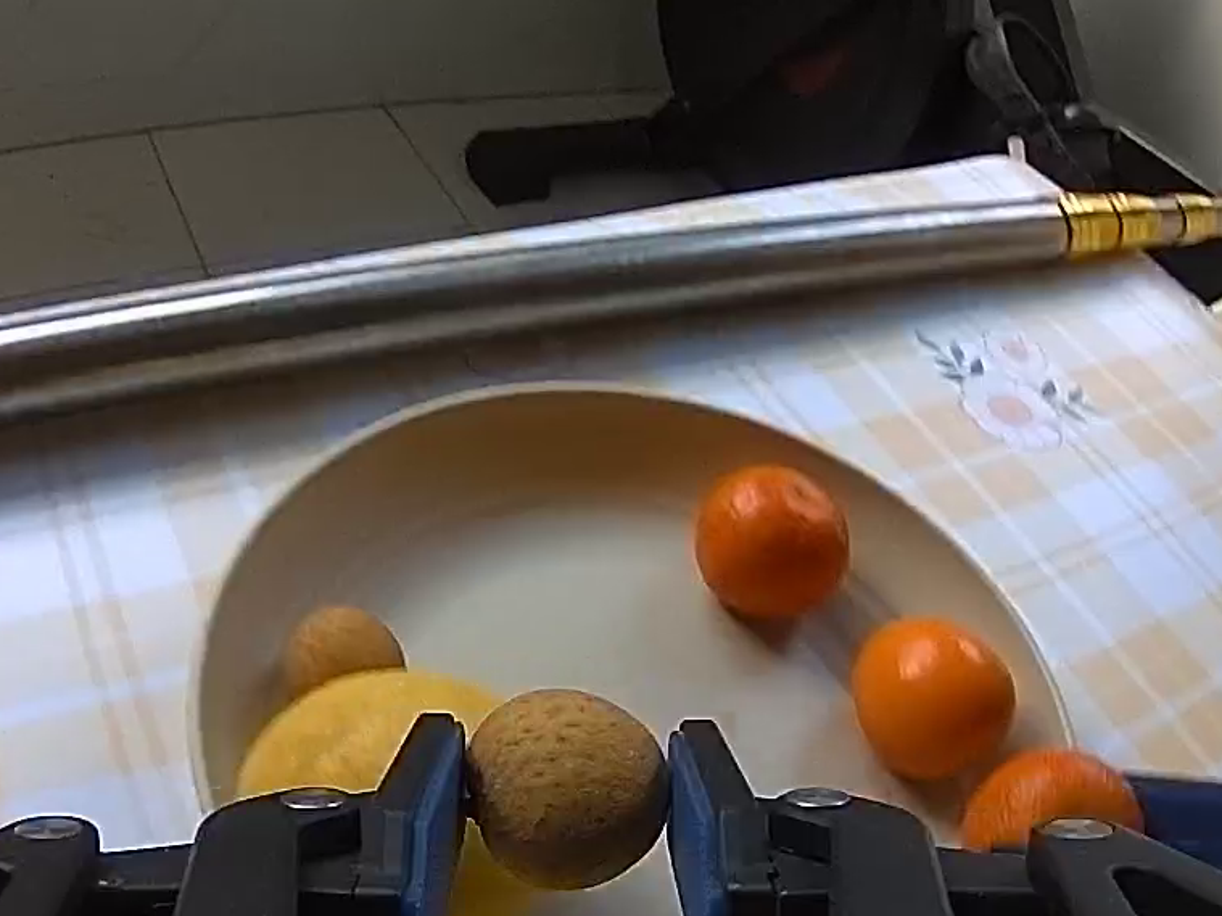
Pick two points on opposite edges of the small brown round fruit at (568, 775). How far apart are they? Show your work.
Real size ≈ 2.3 cm
Edges: (568, 689), (568, 891)
Apparent size = 891 - 689 = 202 px
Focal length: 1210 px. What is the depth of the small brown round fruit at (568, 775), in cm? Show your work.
Depth = focal length · real size / apparent size = 1210 · 2.3 / 202 = 13.8 cm
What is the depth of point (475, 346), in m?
0.360
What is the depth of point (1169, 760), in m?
0.293
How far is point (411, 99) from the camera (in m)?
1.443
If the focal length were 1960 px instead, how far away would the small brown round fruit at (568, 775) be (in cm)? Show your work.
Depth = focal length · real size / apparent size = 1960 · 2.3 / 202 = 22.3 cm
